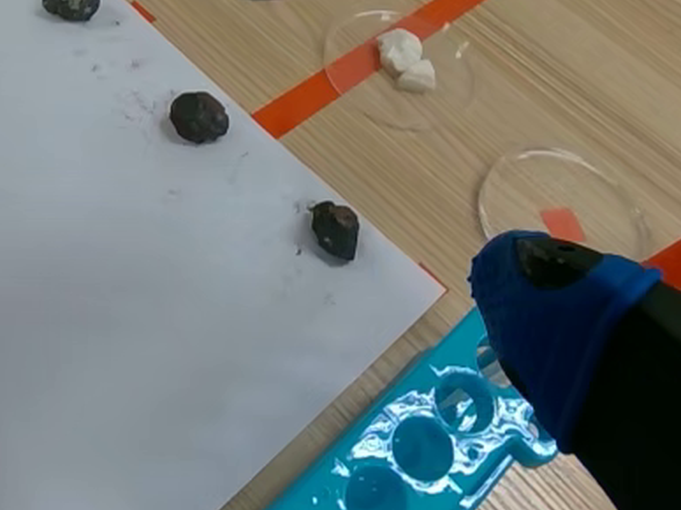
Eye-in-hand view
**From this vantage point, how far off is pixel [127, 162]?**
Around 12.8 in.

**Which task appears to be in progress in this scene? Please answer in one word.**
Sorting

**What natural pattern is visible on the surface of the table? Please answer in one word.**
Woodgrain

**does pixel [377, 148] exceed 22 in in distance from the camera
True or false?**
False.

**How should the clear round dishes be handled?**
Gently, by the rim

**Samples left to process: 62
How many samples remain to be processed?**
62 samples

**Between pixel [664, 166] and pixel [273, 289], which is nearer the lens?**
Pixel [273, 289] is in front.

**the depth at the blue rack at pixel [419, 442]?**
Around 11.0 in.

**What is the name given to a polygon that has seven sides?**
A heptagon

